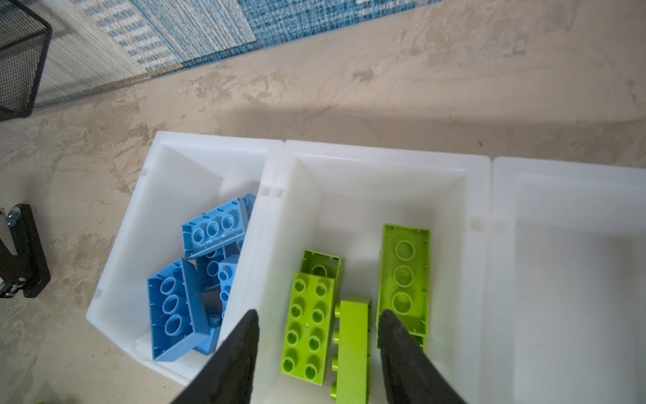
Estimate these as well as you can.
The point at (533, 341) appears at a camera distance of 15.3 centimetres.
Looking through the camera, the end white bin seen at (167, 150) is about 19.1 centimetres away.
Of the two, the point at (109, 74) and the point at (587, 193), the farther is the point at (109, 74).
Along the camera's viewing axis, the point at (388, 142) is 21.8 centimetres out.
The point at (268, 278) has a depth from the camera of 13.6 centimetres.
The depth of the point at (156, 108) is 32.4 centimetres.
